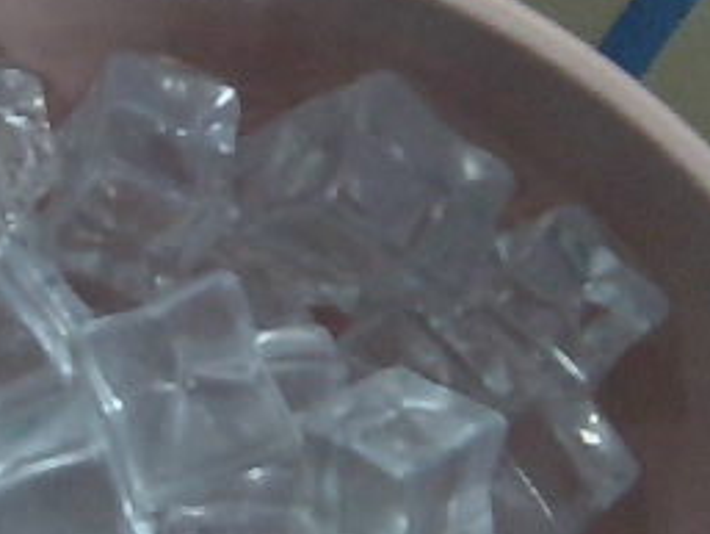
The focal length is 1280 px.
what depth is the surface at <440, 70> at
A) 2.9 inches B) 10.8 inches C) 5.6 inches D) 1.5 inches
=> C) 5.6 inches
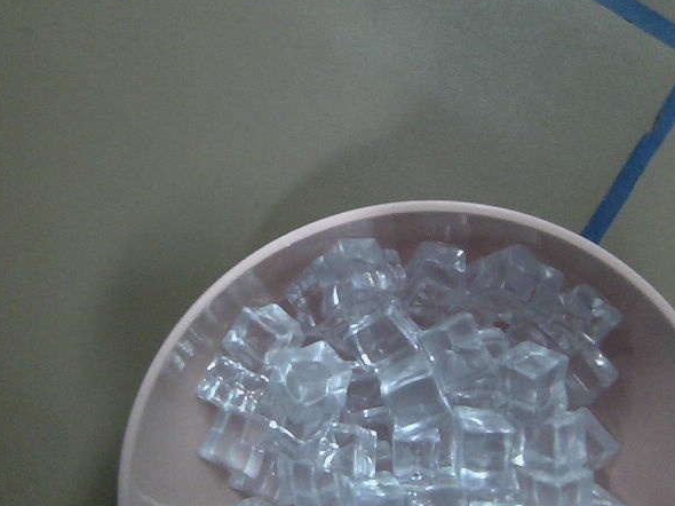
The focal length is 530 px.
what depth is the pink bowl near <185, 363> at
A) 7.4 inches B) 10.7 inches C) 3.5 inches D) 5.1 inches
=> A) 7.4 inches
